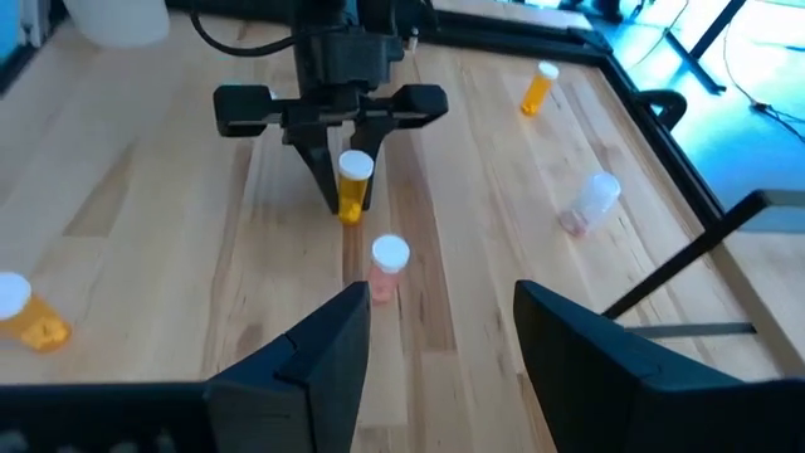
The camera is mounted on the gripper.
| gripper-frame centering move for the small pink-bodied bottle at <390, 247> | Left: 2.5 centimetres and down: 5.8 centimetres |
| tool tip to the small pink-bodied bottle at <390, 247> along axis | 16.5 centimetres |
